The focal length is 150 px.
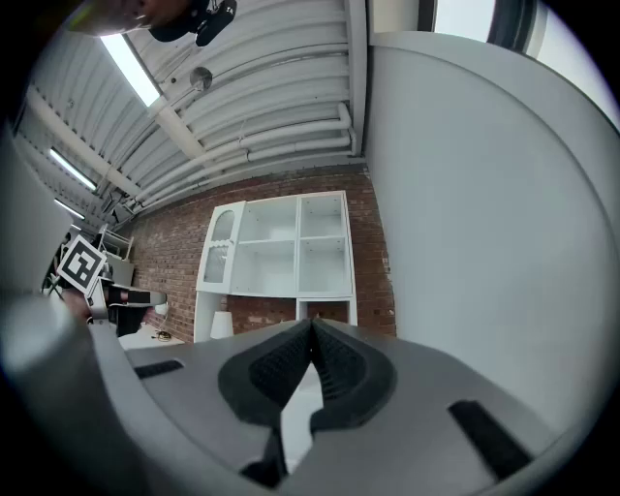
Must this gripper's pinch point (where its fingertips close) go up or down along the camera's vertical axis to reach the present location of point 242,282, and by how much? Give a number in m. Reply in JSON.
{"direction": "down", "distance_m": 0.176}

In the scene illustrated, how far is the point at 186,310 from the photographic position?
1.120 metres

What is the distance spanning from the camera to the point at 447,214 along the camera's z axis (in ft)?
1.433

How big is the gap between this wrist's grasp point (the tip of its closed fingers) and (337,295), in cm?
63.2

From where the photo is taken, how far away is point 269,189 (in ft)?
4.714

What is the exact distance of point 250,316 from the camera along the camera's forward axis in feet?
3.350

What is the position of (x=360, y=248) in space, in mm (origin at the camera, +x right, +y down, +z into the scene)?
(368, 2, 1076)

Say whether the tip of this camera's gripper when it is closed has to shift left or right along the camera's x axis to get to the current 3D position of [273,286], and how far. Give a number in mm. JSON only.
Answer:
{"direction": "left", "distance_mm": 269}

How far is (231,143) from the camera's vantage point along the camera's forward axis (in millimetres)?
1122

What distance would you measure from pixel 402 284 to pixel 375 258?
28.5 centimetres

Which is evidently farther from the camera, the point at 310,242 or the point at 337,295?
the point at 310,242

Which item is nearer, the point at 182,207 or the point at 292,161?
the point at 292,161

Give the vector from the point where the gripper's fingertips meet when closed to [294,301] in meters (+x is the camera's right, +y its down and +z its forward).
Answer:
(-0.125, 0.334, 0.908)

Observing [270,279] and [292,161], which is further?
[292,161]

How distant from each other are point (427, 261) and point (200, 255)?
1.854 meters

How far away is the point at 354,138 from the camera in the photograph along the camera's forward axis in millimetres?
1087

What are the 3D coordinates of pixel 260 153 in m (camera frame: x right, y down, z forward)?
(-0.508, -0.922, 1.231)

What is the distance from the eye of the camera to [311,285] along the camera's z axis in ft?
3.193

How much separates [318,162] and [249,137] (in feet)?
2.438

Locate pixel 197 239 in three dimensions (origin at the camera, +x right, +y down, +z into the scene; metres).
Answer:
(-1.289, -0.095, 1.387)

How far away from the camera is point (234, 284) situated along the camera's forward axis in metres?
0.830

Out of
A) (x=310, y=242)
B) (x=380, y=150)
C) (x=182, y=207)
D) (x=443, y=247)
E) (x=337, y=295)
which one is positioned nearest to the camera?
(x=443, y=247)

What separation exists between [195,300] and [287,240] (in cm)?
116.0

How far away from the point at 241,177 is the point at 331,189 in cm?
112.0

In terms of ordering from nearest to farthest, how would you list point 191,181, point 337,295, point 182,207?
point 337,295 < point 191,181 < point 182,207

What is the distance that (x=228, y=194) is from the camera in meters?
1.544

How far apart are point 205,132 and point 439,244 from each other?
92.95 inches
